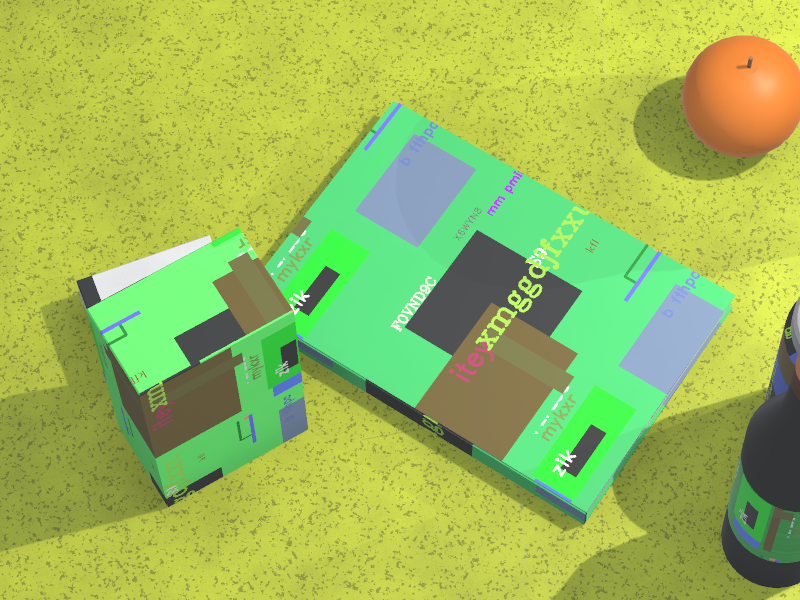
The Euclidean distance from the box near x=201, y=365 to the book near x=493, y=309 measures 0.23 m.
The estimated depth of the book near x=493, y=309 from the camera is 1.54 m.
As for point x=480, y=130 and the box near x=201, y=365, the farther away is point x=480, y=130.
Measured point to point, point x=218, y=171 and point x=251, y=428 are 0.20 m apart.
